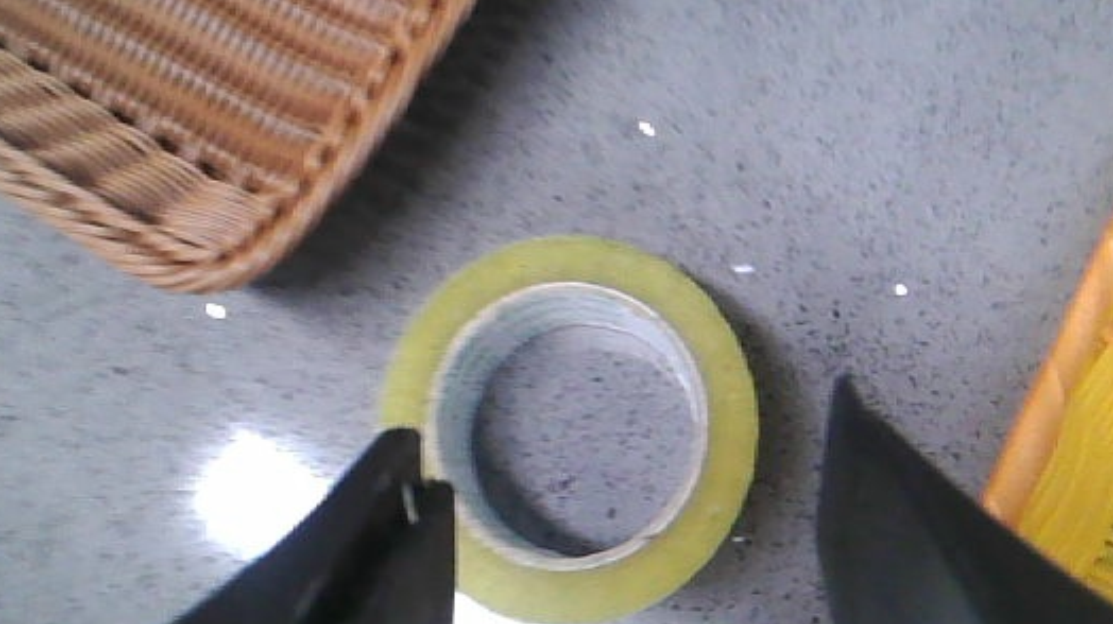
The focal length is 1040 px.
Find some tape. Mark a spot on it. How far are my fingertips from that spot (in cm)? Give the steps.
Where the fingertips would meet: pixel (636, 497), depth ≈ 11.7 cm
Tape: pixel (538, 287), depth ≈ 31.6 cm
Forward = object depth - fingertip depth = 31.6 - 11.7 = 19.9 cm
Right of the fingertips ≈ -2.4 cm
Down from the fingertips ≈ -0.9 cm
Total distance = sqrt(forward^2 + right^2 + down^2) = sqrt(19.9^2 + (-2.4)^2 + (-0.9)^2) = 20.1 cm
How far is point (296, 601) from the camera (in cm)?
7.8
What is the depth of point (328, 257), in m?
0.373
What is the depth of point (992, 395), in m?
0.341
